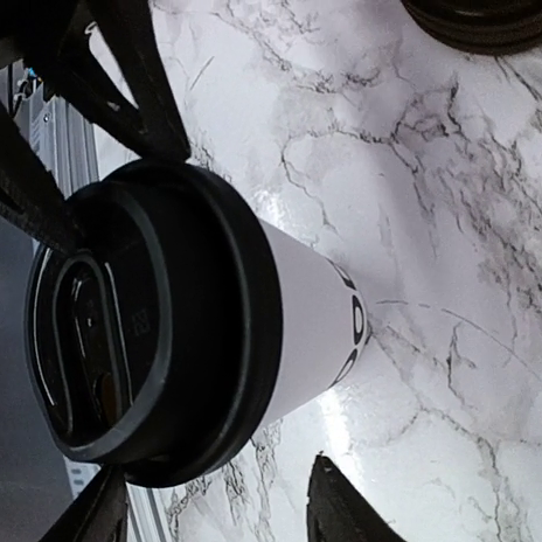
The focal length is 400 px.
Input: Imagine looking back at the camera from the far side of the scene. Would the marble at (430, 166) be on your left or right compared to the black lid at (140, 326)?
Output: left
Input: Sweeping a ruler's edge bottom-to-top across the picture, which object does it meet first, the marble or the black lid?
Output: the black lid
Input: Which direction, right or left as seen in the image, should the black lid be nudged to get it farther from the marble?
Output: left
